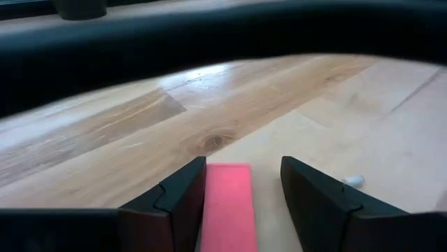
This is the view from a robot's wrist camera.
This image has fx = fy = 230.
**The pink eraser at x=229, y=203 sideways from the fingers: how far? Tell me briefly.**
Just about 8 millimeters left.

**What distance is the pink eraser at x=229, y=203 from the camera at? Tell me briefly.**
87 millimeters, roughly.

